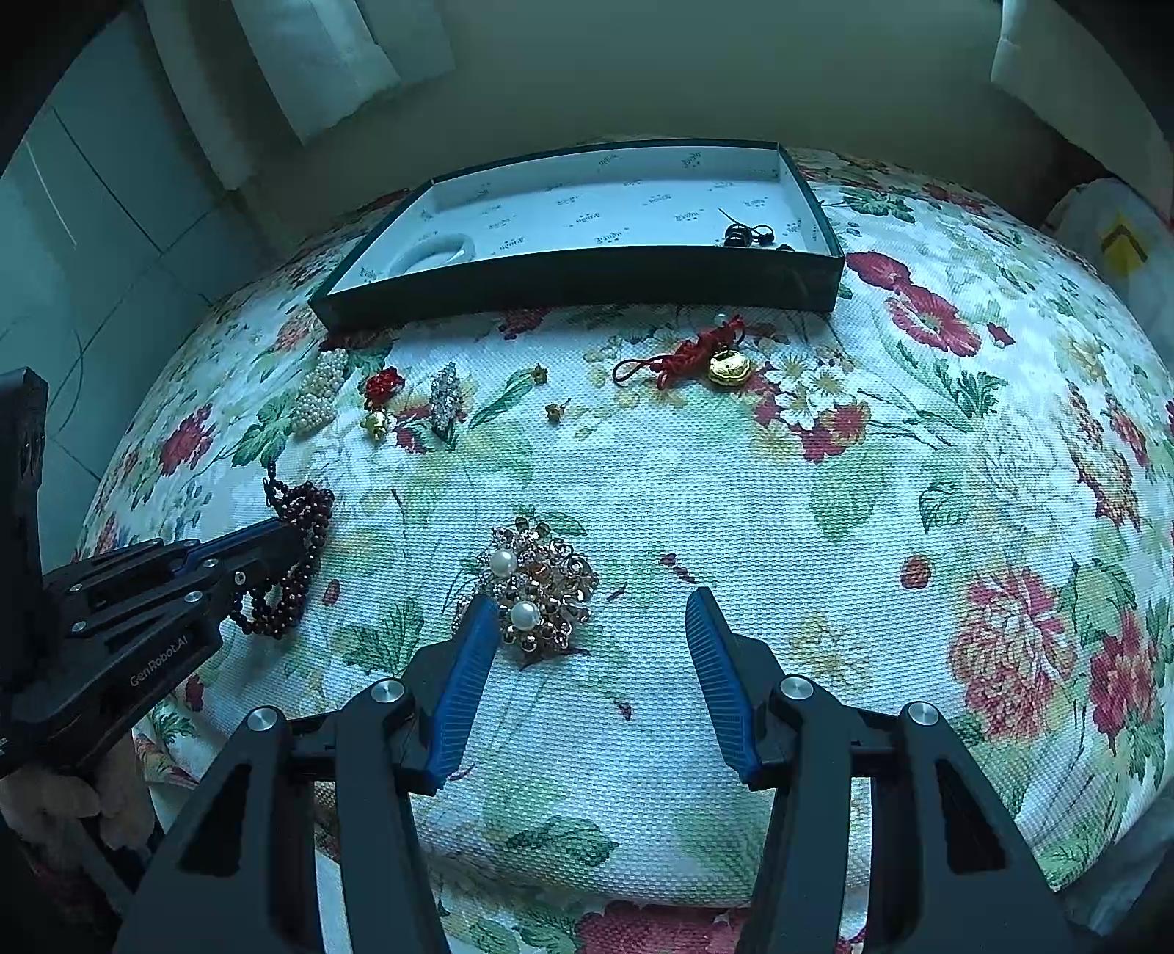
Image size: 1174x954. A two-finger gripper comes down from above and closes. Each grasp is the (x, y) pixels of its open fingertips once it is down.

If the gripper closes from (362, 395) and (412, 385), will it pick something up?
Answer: Yes

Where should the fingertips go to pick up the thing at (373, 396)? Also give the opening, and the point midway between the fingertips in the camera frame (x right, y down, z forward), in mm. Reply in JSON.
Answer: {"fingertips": [[361, 403], [404, 397]], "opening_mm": 30, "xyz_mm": [-111, -48, 217]}

